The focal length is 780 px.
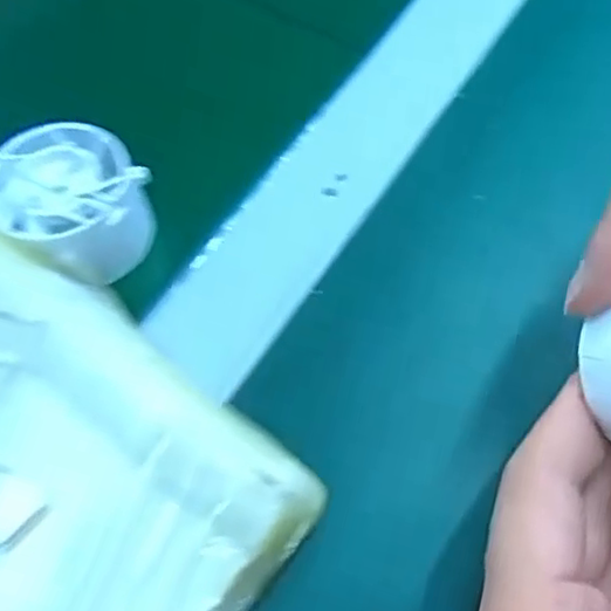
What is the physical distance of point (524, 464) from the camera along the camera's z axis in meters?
0.180

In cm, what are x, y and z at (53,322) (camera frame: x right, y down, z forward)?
(-7.8, 0.5, 24.6)

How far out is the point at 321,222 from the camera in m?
0.285

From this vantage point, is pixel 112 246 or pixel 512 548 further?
pixel 112 246

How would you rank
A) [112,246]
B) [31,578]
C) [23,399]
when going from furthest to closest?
[112,246], [23,399], [31,578]

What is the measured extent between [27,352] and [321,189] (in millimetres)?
119

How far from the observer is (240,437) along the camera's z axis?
0.735 ft

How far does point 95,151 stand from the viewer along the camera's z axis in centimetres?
28.0

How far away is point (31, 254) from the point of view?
10.33 inches

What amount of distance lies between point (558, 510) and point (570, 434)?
0.067 feet

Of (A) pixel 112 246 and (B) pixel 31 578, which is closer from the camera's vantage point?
(B) pixel 31 578

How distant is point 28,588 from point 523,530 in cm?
13.2

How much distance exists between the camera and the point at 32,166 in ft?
0.905

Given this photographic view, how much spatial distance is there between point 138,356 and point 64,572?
0.064 metres

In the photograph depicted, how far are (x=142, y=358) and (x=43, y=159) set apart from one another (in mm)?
87

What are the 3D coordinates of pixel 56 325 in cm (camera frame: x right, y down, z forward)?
(-7.7, 0.6, 24.6)

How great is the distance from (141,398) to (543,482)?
119 mm

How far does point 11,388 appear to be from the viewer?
0.781 ft

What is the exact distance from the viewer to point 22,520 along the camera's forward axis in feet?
0.725

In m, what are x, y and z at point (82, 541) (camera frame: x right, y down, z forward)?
(-0.061, 0.065, 0.219)

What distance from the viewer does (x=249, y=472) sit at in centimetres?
21.0

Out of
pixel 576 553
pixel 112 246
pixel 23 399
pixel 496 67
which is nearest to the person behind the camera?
pixel 576 553
